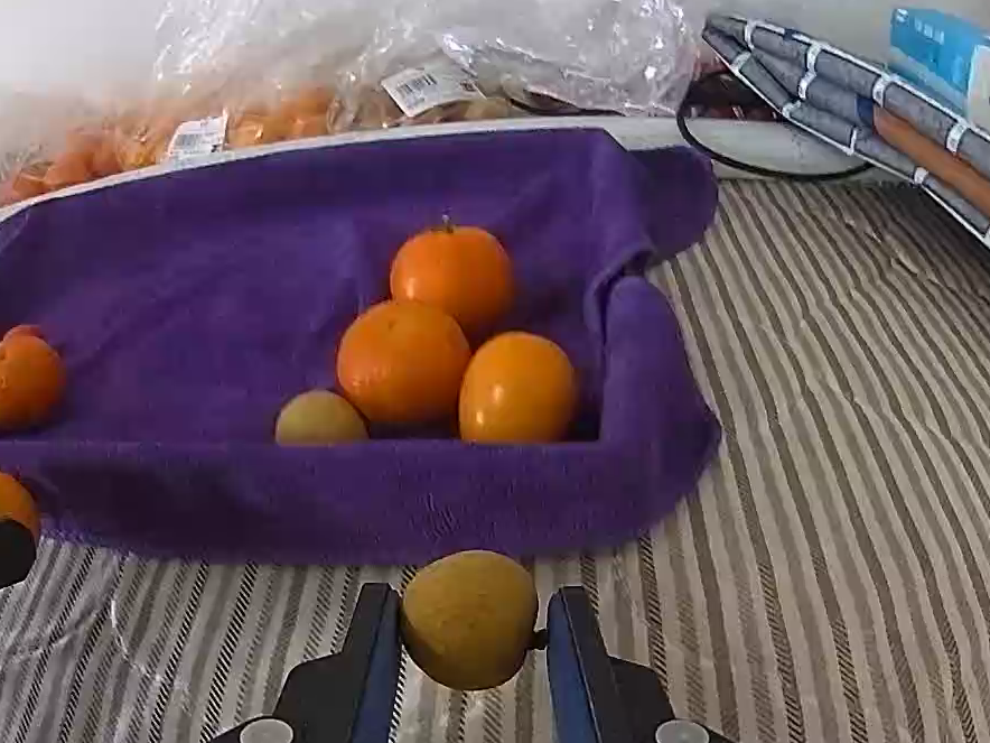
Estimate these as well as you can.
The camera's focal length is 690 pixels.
What would you say the width of the yellow-green fruit at (469, 606) is? Answer in cm.
=> About 2.2 cm.
Kindly provide the distance between the yellow-green fruit at (469, 606) and the purple towel at (195, 297). Answer in cm.
=> About 23.4 cm.
Range to the purple towel? Answer in cm.
=> About 29.0 cm.
